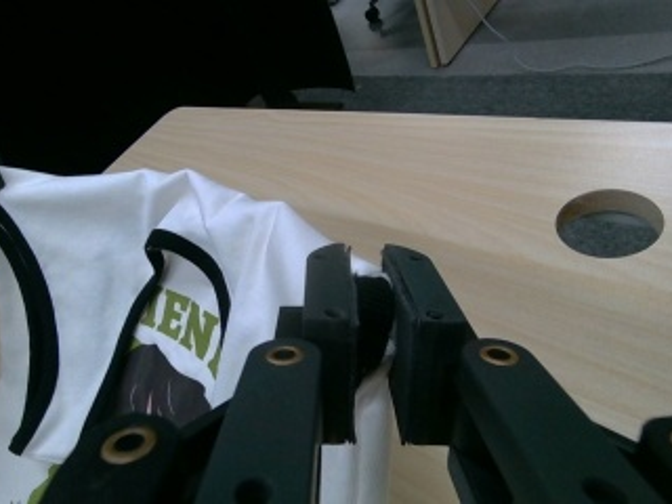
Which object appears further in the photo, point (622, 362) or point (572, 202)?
point (572, 202)

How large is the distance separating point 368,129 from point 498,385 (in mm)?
358

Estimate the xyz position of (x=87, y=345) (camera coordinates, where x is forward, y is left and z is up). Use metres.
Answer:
(0.258, 0.144, -0.054)

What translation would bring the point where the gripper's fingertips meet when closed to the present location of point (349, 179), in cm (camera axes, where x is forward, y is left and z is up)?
(25.1, -0.6, 6.4)

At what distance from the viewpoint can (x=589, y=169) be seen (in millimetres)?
279

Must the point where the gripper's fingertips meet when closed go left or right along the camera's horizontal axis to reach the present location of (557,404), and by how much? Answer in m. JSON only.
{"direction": "right", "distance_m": 0.023}

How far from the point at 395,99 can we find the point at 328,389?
1.740 m

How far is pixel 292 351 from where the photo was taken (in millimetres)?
70

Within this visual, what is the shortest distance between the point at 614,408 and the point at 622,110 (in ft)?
4.375

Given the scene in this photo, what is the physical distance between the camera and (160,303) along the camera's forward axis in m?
0.244

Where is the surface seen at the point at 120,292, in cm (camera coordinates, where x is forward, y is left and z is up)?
(25.7, 12.4, -2.4)

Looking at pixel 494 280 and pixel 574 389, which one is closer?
pixel 574 389

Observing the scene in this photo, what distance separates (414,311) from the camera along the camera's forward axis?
77 mm

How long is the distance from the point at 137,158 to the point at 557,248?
49.4cm

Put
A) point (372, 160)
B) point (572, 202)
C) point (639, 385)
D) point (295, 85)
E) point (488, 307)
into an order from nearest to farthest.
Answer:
point (639, 385) → point (488, 307) → point (572, 202) → point (372, 160) → point (295, 85)

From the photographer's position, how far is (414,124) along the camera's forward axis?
1.236ft

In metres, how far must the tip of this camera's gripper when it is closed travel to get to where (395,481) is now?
0.137

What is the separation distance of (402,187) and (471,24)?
1693 mm

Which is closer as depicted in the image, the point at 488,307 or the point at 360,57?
the point at 488,307

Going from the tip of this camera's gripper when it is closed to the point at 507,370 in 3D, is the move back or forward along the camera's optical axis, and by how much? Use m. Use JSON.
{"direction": "back", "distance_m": 0.047}

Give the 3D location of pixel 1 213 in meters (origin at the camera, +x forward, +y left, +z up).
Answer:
(0.256, 0.194, 0.023)

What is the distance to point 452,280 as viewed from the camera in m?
0.265

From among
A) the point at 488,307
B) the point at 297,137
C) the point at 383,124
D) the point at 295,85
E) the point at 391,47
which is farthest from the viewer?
the point at 391,47

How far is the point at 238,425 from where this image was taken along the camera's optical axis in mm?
54

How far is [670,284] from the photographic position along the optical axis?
21.7 centimetres

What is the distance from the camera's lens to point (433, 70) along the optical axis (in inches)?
67.58

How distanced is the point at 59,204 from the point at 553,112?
4.621 ft
